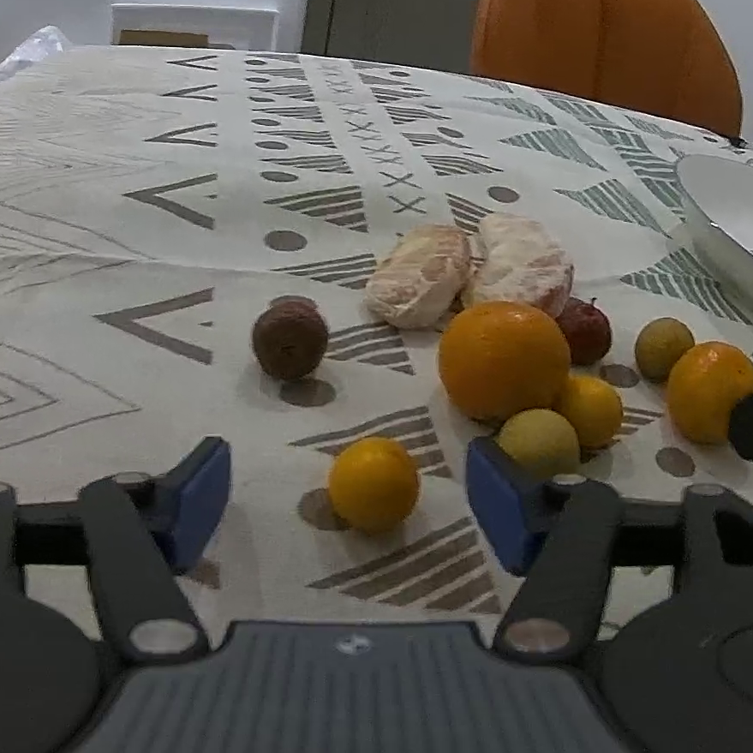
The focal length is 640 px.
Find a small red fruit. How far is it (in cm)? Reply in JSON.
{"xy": [586, 329], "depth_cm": 23.7}
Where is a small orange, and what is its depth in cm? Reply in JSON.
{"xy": [373, 483], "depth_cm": 16.0}
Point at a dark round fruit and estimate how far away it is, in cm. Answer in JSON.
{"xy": [290, 337], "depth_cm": 20.5}
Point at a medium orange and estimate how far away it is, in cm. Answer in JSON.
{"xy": [706, 391], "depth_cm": 20.2}
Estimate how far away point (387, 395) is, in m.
0.214
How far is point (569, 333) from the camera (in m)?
0.238
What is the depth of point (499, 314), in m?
0.198
